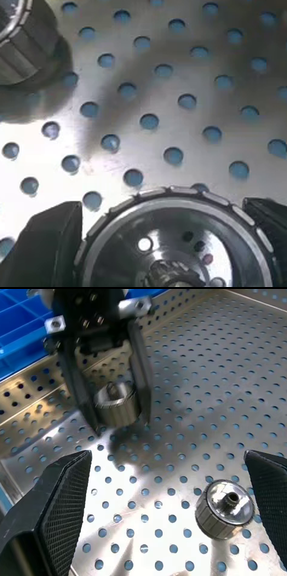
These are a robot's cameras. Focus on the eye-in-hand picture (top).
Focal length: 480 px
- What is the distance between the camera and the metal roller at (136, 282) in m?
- 0.088 m
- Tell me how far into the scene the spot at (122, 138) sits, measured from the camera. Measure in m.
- 0.153 m
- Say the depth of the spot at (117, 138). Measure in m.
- 0.154 m
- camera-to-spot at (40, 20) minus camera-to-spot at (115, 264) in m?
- 0.066 m
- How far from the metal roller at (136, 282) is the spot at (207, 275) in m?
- 0.013 m
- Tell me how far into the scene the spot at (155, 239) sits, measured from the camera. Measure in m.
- 0.090 m
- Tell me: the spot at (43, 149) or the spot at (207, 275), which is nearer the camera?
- the spot at (207, 275)
